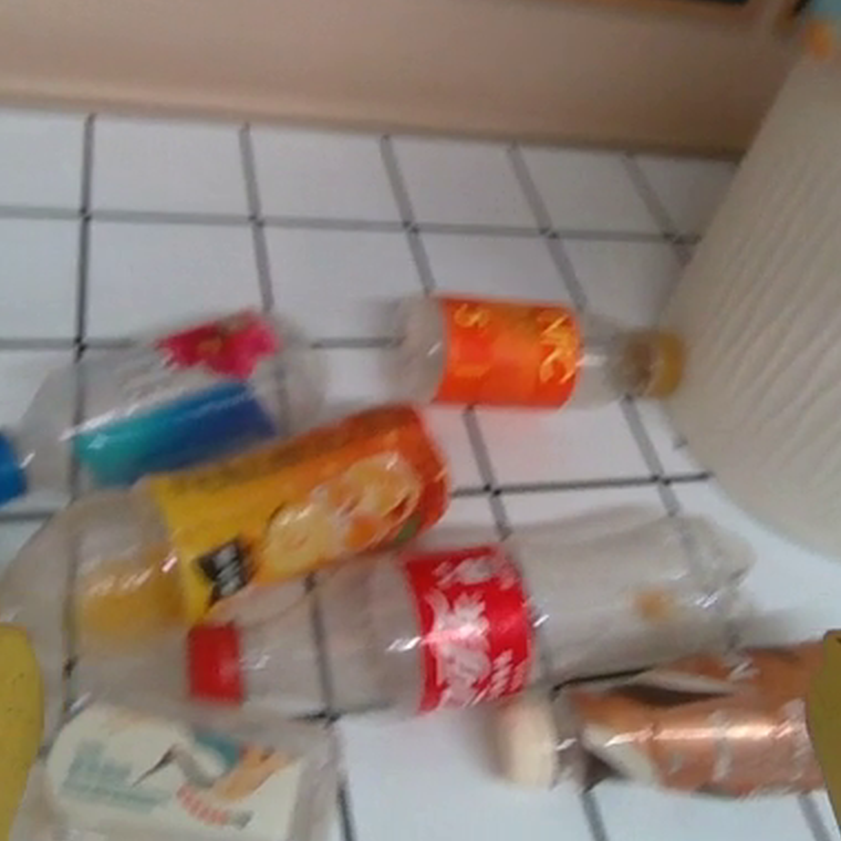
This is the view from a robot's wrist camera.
> To make space for a caption beside the red cap @ [211, 647], away from the orange NFC label @ [512, 352], should the image be padded on the left or right edge?
left
> Tapping the red cap @ [211, 647] on its left side as the camera sees it: will that move the red cap @ [211, 647] away from the red label @ [472, 607]?
no
